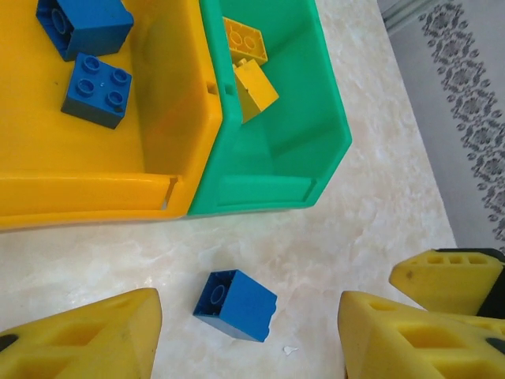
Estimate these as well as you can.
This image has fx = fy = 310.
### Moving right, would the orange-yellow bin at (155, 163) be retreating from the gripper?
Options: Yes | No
No

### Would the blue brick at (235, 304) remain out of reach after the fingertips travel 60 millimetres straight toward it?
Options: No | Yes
Yes

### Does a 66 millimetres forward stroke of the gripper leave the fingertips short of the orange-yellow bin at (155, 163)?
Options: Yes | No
Yes

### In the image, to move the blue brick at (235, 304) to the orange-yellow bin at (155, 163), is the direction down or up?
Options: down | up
up

